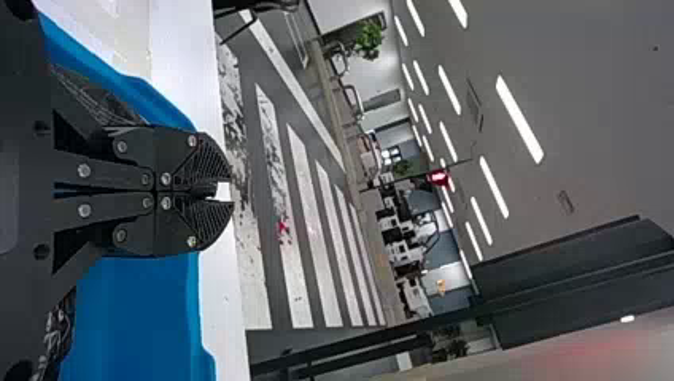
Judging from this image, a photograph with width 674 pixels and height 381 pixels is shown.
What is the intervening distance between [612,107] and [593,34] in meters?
0.58

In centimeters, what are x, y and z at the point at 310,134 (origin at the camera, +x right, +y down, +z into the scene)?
(-46.0, -79.9, 503.1)

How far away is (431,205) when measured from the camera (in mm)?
8208

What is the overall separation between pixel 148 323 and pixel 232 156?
7.161 feet

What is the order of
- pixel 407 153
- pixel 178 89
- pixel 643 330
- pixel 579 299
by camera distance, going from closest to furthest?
pixel 178 89, pixel 579 299, pixel 643 330, pixel 407 153

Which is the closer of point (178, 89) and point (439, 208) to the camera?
point (178, 89)

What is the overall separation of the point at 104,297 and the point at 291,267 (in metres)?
2.52

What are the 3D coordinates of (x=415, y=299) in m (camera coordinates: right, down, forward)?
(1.879, 2.838, 8.844)

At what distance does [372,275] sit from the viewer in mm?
6402

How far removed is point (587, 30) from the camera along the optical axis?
265.2cm

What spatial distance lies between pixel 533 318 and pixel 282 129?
2.90 metres

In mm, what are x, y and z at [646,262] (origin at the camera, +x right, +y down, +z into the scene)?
(1074, 262, 1210)

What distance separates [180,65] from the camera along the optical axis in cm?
49.8

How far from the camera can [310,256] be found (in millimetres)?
3228

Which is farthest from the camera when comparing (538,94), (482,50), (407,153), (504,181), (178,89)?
(407,153)

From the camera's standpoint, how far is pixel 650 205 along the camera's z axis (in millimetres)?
2574

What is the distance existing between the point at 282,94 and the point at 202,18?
3669 millimetres

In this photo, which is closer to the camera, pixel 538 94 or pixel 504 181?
pixel 538 94

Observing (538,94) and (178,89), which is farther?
(538,94)

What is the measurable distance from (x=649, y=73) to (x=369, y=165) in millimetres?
5389

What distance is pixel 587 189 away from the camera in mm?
3359

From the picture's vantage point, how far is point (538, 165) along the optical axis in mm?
4289

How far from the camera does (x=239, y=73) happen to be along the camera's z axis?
2.94 metres
